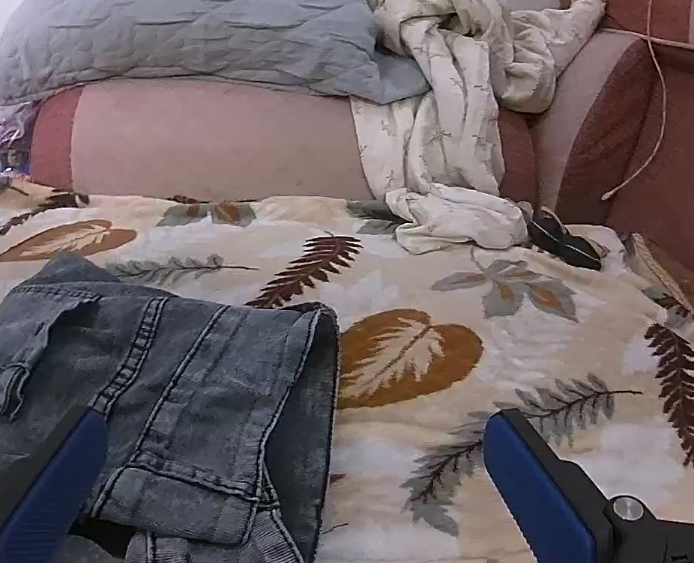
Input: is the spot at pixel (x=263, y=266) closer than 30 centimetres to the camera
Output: No.
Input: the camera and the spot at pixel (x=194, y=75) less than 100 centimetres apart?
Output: Yes.
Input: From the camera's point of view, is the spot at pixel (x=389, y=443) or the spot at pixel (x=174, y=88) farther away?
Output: The spot at pixel (x=174, y=88).
